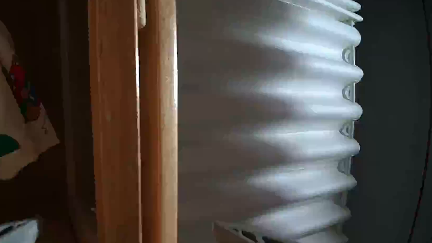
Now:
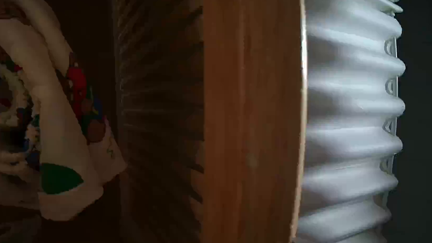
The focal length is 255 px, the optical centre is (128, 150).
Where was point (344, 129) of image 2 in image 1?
[299, 133]
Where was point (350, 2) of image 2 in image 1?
[306, 13]
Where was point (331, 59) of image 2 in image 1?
[285, 67]
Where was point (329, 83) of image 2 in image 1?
[282, 90]
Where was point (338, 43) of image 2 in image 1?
[293, 52]
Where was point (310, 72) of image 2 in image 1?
[266, 80]
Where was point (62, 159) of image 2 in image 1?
[5, 130]
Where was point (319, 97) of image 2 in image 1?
[272, 103]
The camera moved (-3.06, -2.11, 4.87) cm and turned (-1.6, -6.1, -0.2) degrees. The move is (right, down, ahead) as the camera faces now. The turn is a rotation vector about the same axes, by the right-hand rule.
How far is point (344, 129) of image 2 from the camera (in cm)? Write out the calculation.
In image 1: (299, 133)
Lens distortion: too large to triangulate
Estimated depth ≈ 119.3 cm
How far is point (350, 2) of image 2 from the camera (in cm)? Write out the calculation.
In image 1: (306, 13)
Lens distortion: too large to triangulate
Estimated depth ≈ 103.9 cm
